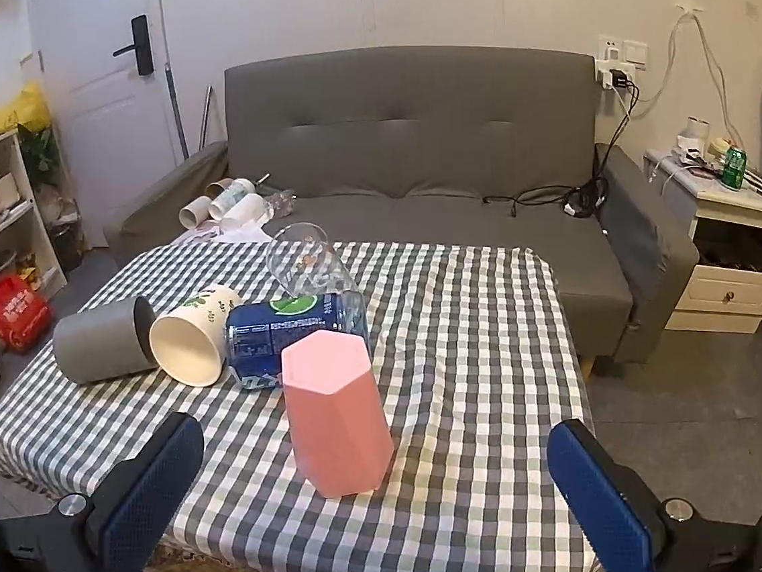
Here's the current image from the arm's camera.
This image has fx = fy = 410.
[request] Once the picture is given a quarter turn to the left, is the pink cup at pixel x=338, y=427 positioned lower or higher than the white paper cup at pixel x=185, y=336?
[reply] Higher.
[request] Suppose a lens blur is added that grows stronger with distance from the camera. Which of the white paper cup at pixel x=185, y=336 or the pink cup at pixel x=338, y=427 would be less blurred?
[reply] The pink cup.
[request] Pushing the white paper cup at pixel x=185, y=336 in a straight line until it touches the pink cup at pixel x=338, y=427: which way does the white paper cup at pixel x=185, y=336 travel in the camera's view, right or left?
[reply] Right.
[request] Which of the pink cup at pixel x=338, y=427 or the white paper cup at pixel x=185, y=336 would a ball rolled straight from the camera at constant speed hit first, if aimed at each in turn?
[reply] The pink cup.
